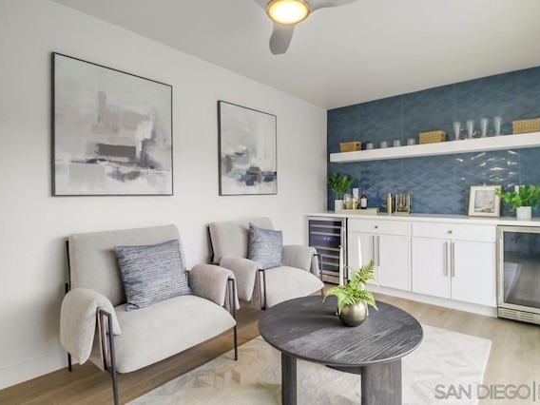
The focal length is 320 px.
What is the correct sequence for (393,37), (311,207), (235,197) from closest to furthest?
(393,37)
(235,197)
(311,207)

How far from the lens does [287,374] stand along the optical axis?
1.72 metres

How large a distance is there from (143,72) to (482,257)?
3.58 meters

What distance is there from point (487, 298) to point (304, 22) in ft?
10.1

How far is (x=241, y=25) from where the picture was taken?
2458mm

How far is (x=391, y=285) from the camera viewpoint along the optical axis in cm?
374

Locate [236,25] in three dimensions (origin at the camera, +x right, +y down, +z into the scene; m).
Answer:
(-0.26, -1.37, 2.46)

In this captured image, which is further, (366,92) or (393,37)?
(366,92)

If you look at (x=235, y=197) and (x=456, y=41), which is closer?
(x=456, y=41)

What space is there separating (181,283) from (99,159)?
3.67ft

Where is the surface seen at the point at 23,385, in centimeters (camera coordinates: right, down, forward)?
(-157, 117, 207)

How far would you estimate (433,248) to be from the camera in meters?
3.41

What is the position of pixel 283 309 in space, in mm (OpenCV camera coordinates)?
(88, 676, 2010)

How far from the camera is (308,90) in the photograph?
158 inches

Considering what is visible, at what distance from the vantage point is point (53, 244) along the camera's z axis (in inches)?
87.6

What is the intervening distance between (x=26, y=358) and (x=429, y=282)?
360cm

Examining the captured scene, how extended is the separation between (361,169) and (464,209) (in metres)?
1.42

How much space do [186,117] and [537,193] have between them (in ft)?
11.4

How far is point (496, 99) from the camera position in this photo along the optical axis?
11.4 ft

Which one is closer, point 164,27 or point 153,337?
point 153,337

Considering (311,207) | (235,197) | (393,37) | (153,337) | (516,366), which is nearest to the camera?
(153,337)

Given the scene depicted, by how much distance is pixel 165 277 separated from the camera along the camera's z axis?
2.28 meters

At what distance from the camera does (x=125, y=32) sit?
2576mm
